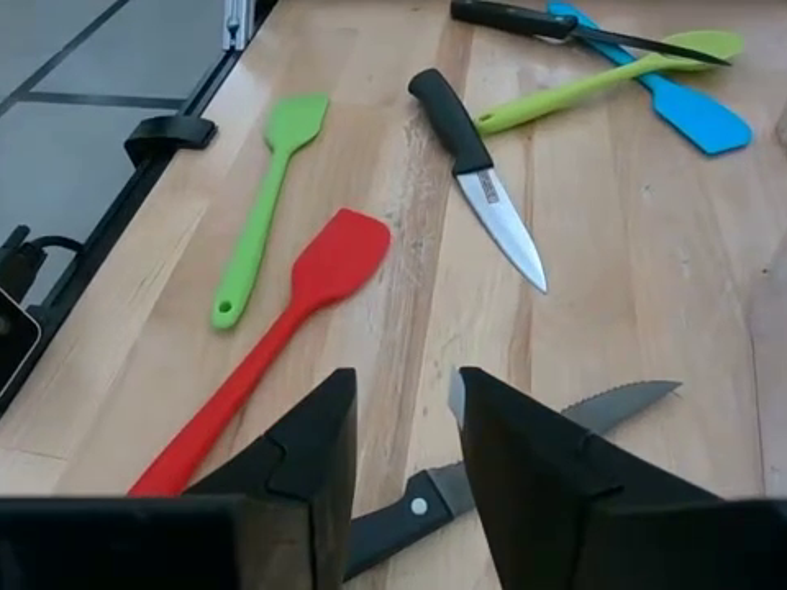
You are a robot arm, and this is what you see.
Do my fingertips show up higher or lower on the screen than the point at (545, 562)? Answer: higher
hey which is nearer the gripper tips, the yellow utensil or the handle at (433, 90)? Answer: the handle
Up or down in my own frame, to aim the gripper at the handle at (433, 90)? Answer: up
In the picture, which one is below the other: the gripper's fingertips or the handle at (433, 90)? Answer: the gripper's fingertips
